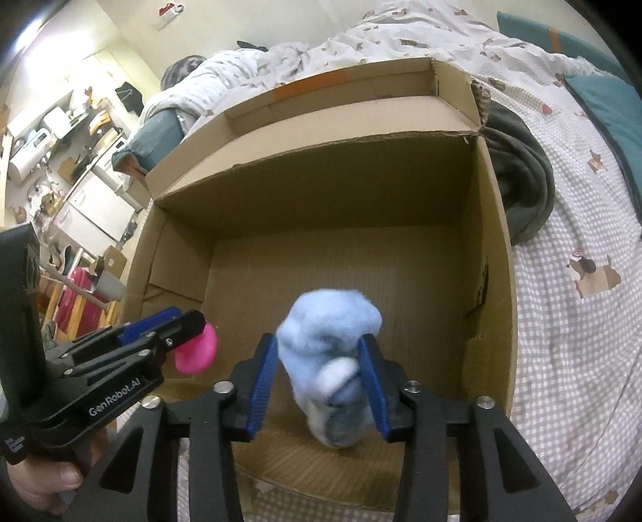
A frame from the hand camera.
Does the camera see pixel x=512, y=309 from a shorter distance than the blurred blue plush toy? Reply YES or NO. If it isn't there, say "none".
YES
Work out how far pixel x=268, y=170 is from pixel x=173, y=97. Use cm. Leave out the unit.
61.3
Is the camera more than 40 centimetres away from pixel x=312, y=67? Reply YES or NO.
YES
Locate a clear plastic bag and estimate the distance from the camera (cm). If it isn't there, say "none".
none
